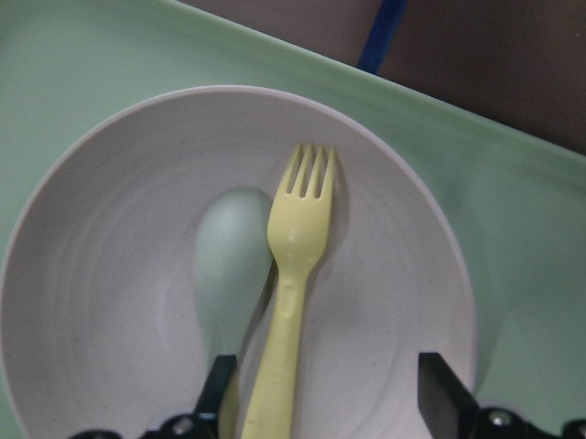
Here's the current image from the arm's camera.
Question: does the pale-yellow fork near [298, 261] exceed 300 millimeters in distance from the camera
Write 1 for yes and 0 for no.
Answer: 0

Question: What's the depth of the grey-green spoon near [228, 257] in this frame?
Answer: 183 millimeters.

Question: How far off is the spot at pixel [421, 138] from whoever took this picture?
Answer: 189 millimeters.

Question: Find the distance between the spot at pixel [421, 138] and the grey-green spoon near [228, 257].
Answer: 100 millimeters.

